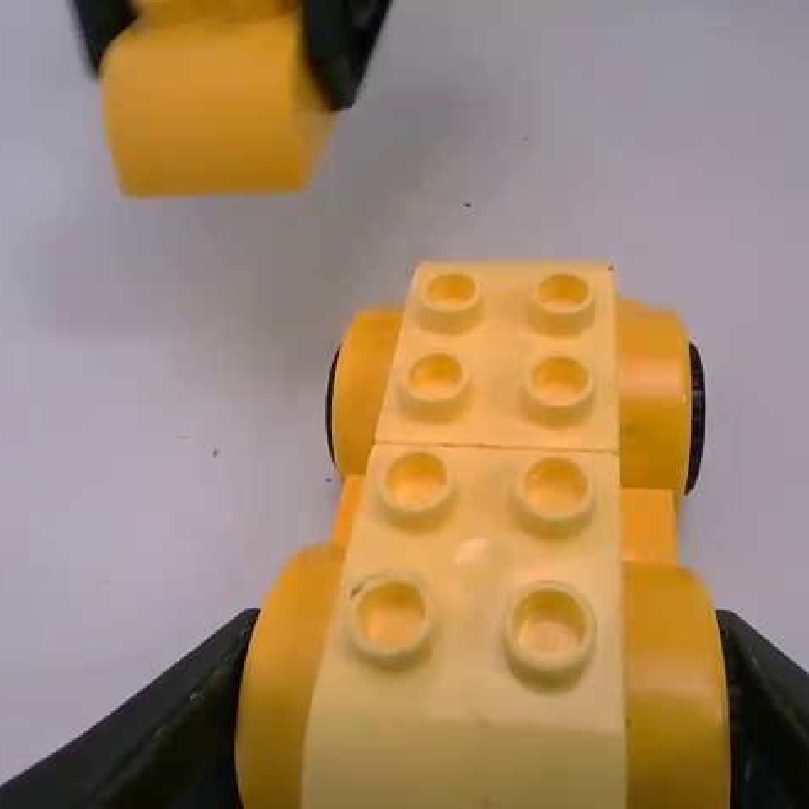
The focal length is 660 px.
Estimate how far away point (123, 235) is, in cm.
18.3
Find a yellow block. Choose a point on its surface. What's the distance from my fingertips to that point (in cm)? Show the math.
Where the fingertips would meet: at (477, 649), depth ≈ 9.5 cm
Yellow block: at (214, 108), depth ≈ 10.0 cm
Ahead = object depth - fingertip depth = 10.0 - 9.5 = 0.5 cm
Right of the fingertips ≈ -4.0 cm
Down from the fingertips ≈ -8.1 cm
Total distance = √(ahead² + right² + down²) = √(0.5² + (-4.0)² + (-8.1)²) = 9.0 cm
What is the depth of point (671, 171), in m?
0.18
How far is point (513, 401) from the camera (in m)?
0.09
